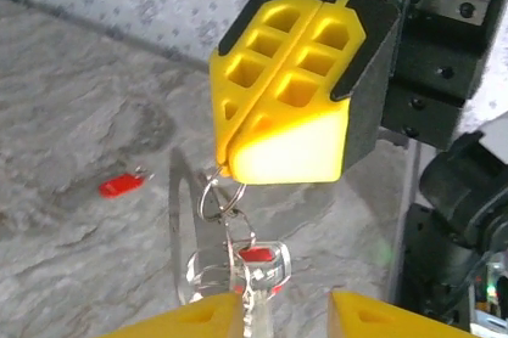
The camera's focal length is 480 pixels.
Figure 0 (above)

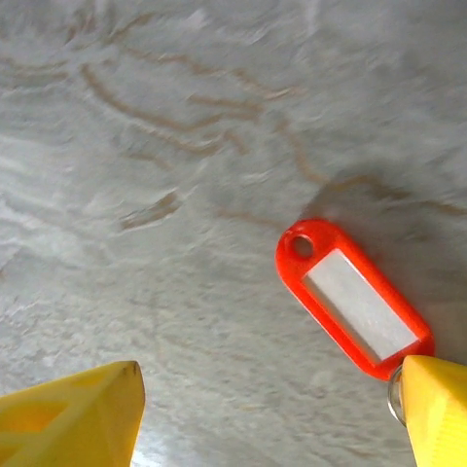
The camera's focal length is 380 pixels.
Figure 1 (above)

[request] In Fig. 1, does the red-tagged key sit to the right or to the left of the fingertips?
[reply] right
